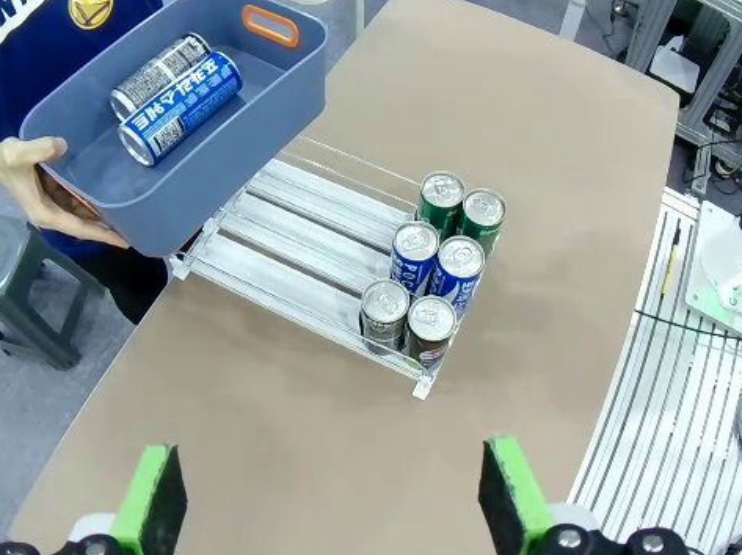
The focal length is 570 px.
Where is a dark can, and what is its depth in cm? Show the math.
Location: (430, 317)
Endpoints: (406, 328), (452, 335)
Size in pixels = sqrt((452 - 406)^2 + (335 - 328)^2) = 47 px
True size: about 5.0 cm
Depth = focal length * true size / size in pixels = 570 * 5.0 / 47 = 60.6 cm
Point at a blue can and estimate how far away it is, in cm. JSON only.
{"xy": [162, 123], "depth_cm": 50.7}
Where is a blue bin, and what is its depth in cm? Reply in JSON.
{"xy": [154, 207], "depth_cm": 44.8}
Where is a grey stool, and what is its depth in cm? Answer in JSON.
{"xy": [2, 254], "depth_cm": 133.5}
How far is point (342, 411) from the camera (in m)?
0.677
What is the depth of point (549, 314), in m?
0.721
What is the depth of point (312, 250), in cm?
76.8
